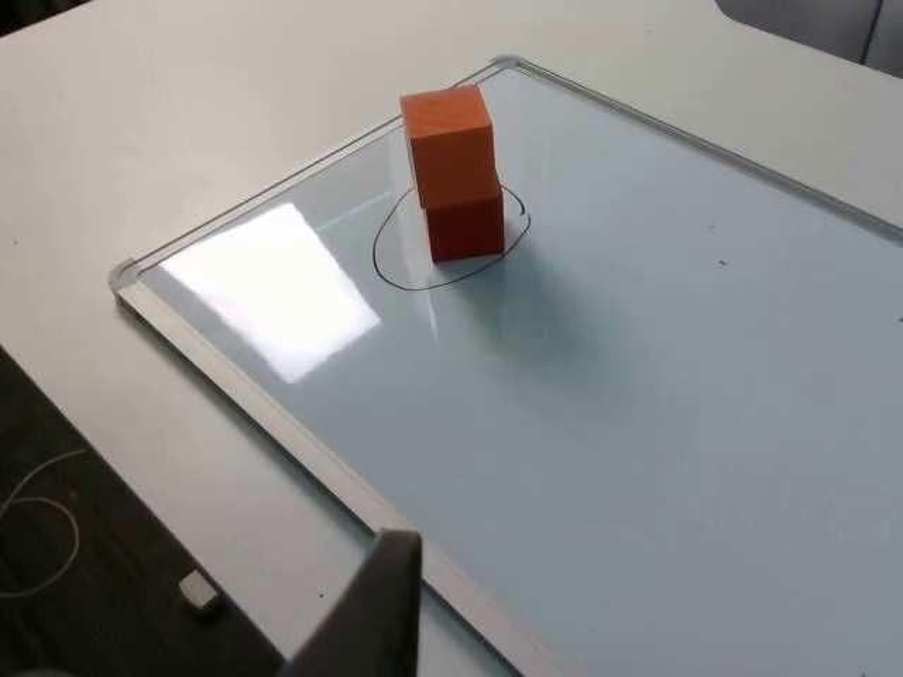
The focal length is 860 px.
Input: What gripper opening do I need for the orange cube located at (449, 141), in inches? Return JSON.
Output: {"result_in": 1.9}
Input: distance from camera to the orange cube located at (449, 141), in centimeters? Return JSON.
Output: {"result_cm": 50.2}
